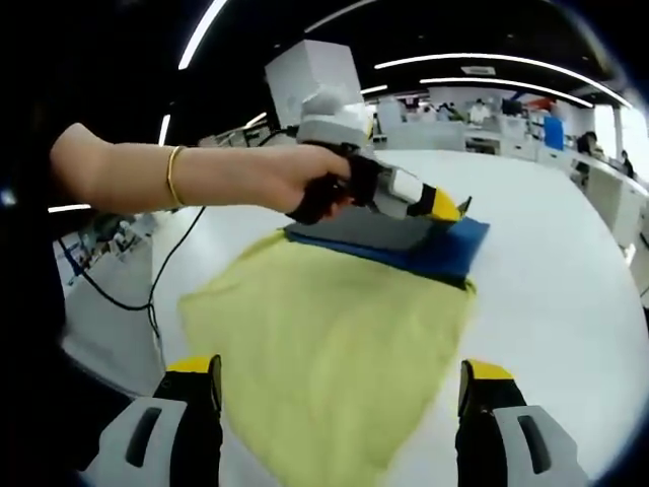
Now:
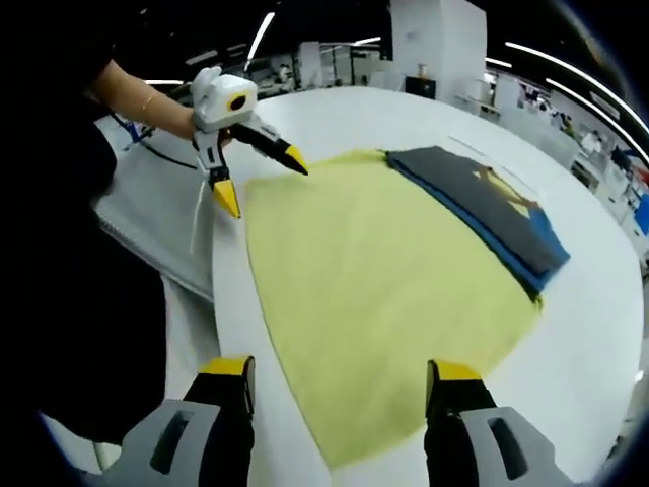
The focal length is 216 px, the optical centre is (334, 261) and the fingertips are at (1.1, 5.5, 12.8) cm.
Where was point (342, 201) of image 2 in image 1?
[259, 288]
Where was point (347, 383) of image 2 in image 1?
[307, 440]
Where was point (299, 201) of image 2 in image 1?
[223, 303]
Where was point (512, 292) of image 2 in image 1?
[437, 293]
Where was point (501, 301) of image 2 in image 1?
[428, 307]
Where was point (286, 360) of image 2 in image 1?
[249, 440]
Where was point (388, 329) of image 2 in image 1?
[326, 381]
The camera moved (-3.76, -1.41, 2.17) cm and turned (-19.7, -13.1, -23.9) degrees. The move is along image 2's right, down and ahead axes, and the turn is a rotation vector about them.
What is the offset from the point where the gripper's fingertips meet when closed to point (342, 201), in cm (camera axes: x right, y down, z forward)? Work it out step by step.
Match in image 1: (259, 288)
Lens distortion: too large to triangulate
Depth by eye ≈ 25.9 cm
Right of the camera ≈ 0.9 cm
Down from the camera ≈ -7.4 cm
From the fingertips = (right, down, depth) − fingertips = (0.9, -7.4, 25.9) − (1.1, 5.5, 12.8) = (-0.2, -12.9, 13.1) cm
Between the fingers? no
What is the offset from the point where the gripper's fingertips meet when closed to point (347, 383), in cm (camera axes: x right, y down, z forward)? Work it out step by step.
Match in image 1: (307, 440)
Lens distortion: too large to triangulate
Depth by eye ≈ 12.8 cm
Right of the camera ≈ 0.9 cm
Down from the camera ≈ 8.2 cm
From the fingertips = (right, down, depth) − fingertips = (0.9, 8.2, 12.8) − (1.1, 5.5, 12.8) = (-0.2, 2.7, 0.0) cm
Between the fingers? no
